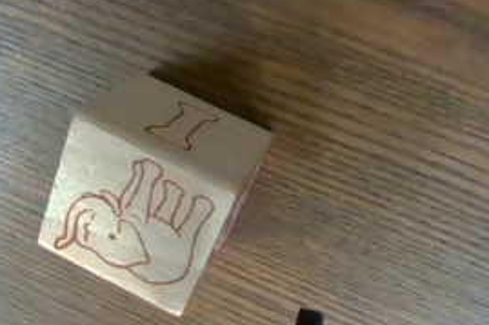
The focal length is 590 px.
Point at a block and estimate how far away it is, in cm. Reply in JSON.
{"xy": [162, 155], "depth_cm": 9.6}
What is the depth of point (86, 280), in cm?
14.8
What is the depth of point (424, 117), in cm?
11.1
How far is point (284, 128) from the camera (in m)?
0.119
